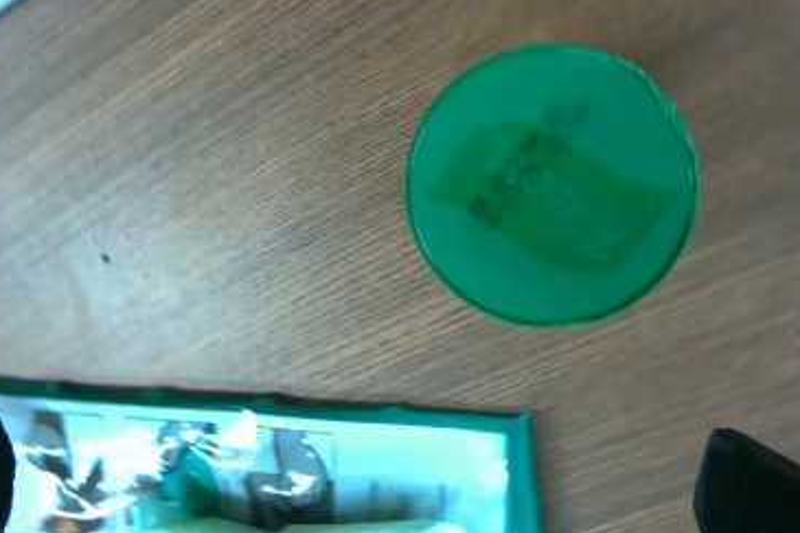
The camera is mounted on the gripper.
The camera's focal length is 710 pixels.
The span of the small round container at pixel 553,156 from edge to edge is 2.5in.
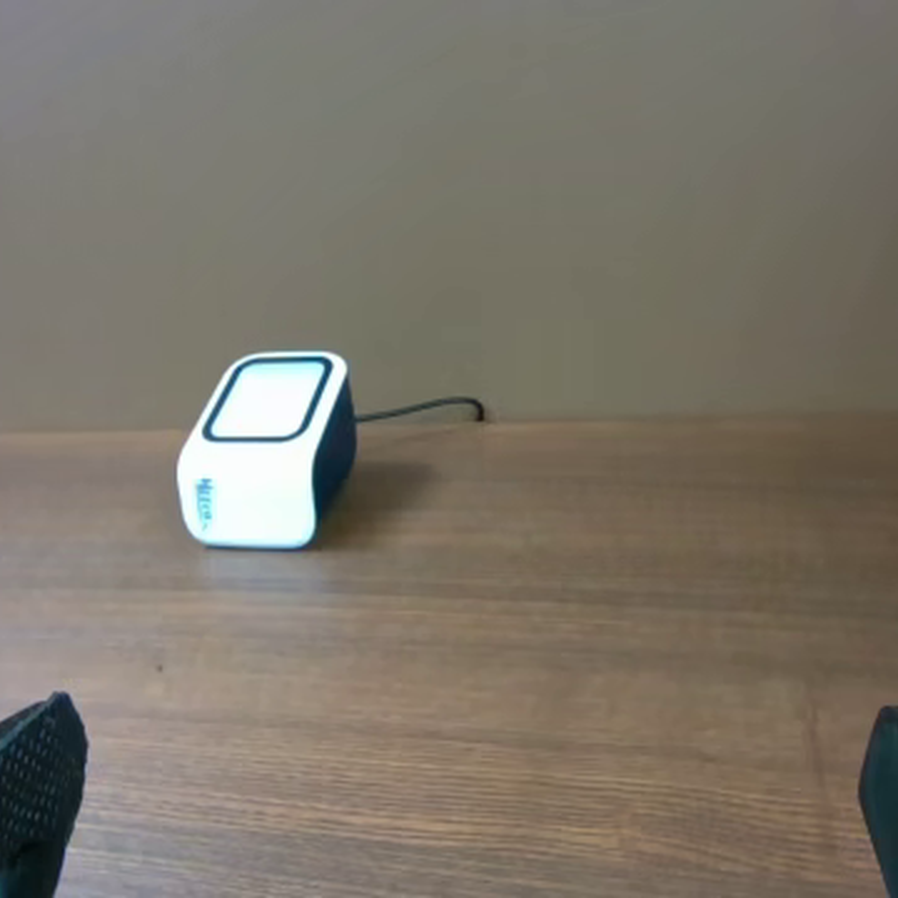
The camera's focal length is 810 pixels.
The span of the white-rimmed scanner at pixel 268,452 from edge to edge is 4.3in.
